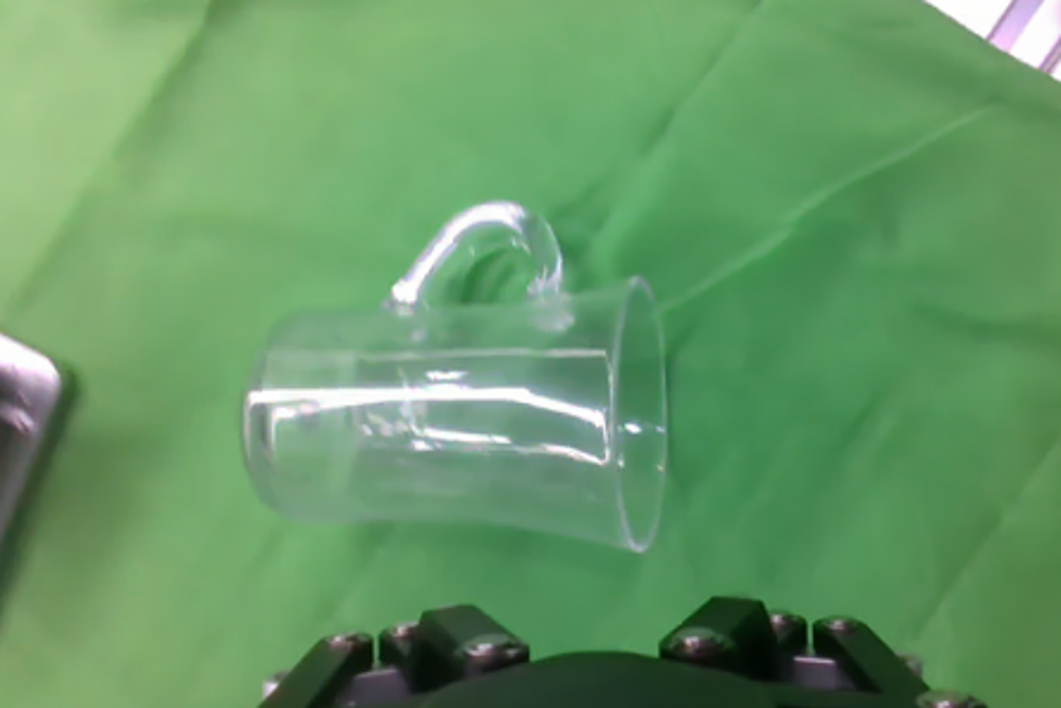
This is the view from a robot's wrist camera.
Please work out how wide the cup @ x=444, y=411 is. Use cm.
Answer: 14.3 cm.
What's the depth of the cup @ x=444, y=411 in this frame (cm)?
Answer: 33.8 cm.
